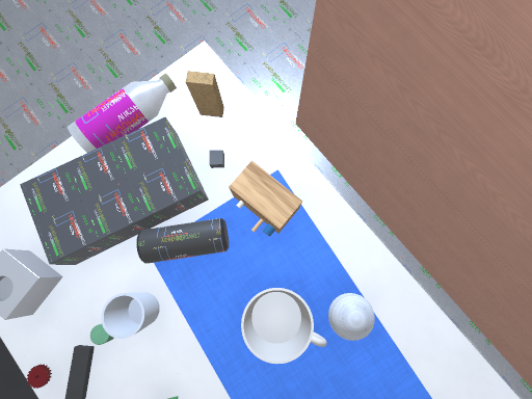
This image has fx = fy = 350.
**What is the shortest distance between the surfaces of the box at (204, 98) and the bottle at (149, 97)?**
around 0.042 m

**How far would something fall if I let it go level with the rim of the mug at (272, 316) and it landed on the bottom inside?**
around 0.076 m

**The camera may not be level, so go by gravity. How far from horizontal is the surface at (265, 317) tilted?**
around 0°

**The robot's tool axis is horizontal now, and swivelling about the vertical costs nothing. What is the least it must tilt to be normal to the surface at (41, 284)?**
around 1°

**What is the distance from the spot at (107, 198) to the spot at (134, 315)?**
around 0.189 m

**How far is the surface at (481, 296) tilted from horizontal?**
around 90°

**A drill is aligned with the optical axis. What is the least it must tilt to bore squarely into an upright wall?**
around 79°

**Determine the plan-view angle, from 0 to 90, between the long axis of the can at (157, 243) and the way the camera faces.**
around 85°

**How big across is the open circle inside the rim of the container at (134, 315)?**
around 0.053 m

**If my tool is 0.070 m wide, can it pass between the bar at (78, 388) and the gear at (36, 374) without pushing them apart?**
nope

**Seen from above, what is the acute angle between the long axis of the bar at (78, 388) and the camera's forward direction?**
around 9°

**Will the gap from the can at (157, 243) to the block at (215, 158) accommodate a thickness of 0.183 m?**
nope

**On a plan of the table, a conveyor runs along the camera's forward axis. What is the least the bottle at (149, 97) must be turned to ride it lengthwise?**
around 56°

